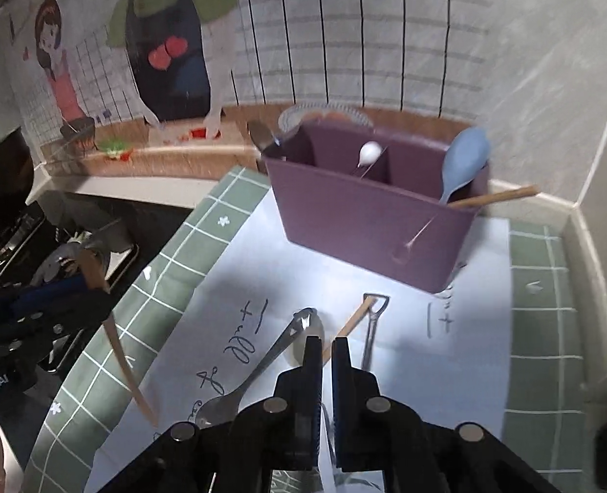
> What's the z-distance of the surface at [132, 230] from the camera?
roughly 0.384 meters
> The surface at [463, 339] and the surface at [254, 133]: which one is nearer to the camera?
the surface at [463, 339]
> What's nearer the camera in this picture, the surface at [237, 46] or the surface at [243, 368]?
the surface at [243, 368]
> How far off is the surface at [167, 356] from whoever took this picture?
roughly 0.244 meters
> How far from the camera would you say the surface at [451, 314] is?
roughly 0.237 meters
